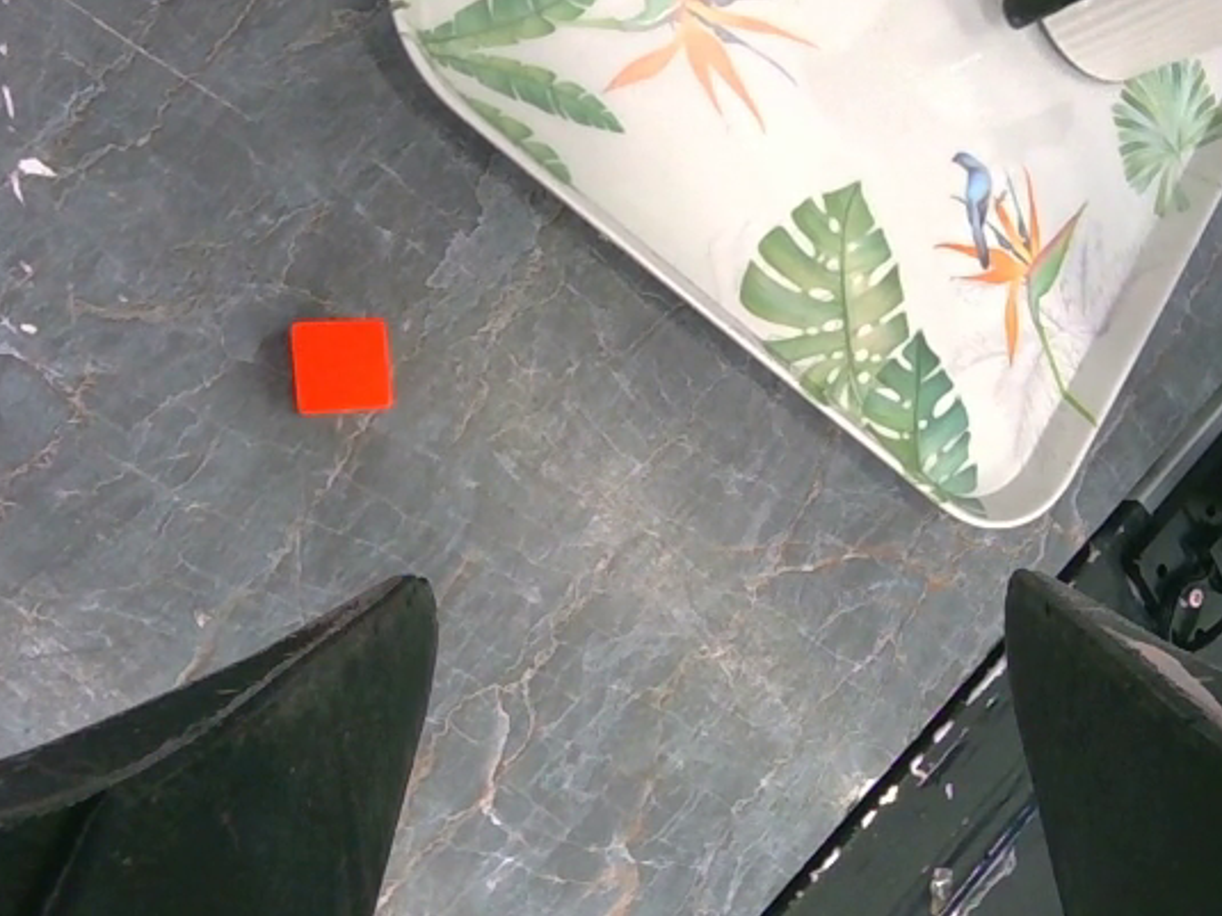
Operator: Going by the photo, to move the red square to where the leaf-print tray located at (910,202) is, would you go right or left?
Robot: right
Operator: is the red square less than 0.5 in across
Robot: no
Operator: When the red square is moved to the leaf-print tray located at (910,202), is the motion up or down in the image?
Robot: up
